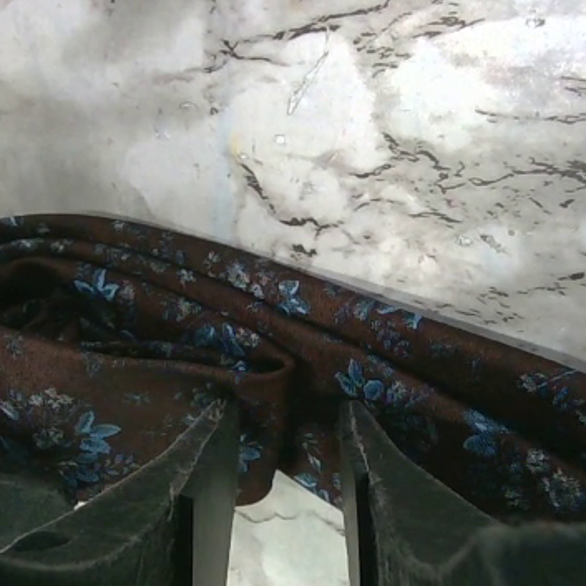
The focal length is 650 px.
Operator: how far to the looped fabric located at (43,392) from the fingertips
Robot: Around 5.6 cm to the looped fabric.
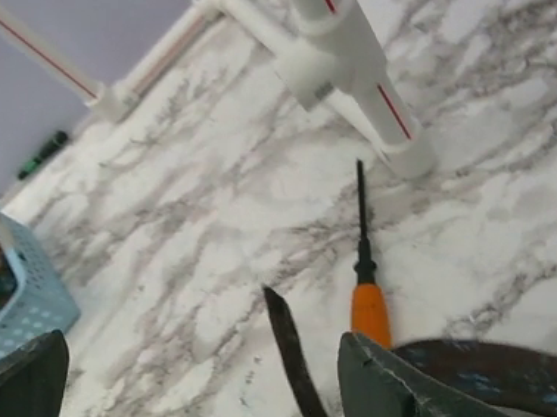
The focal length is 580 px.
Operator: how far to the orange-handled screwdriver located at (369,305) from the fingertips
Robot: Around 28.6 cm to the orange-handled screwdriver located at (369,305).
